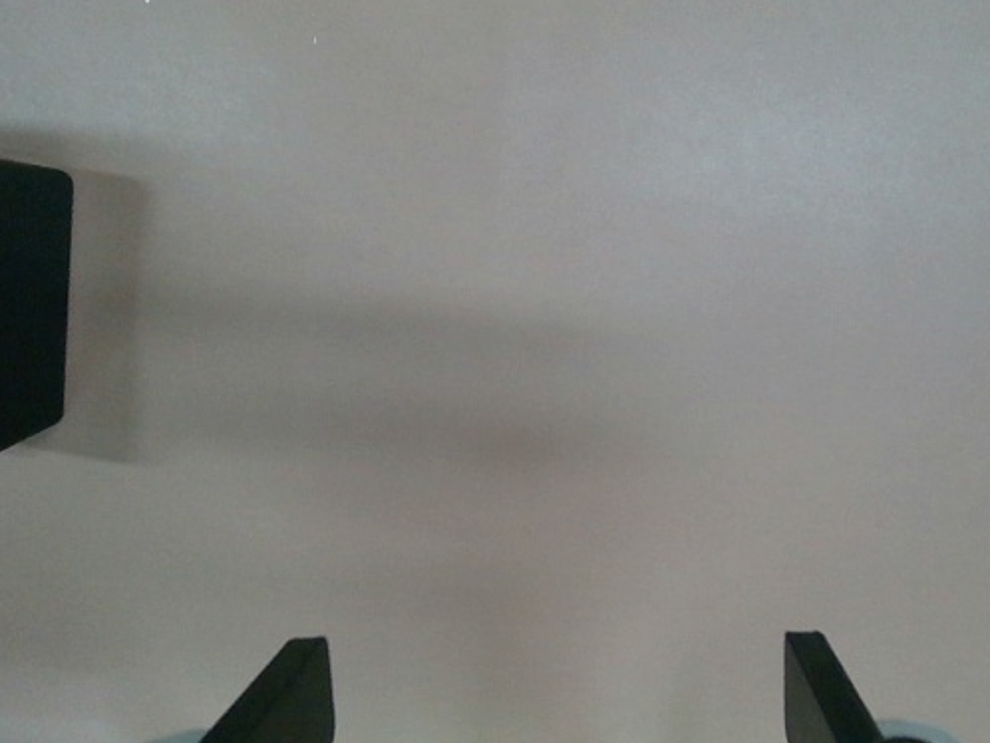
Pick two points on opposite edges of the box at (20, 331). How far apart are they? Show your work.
Physical size ≈ 22.3 cm
Edge pixels: (20, 163), (20, 442)
Apparent size = 442 − 163 = 279 px
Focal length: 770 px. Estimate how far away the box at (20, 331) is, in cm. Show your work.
Depth = focal length × physical size ÷ apparent size = 770 × 22.3 ÷ 279 = 61.5 cm
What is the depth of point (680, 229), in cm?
63.0
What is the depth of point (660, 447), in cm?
66.6
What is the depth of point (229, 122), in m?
0.629
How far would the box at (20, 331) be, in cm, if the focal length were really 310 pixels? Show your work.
Depth = focal length × physical size ÷ apparent size = 310 × 22.3 ÷ 279 = 24.8 cm
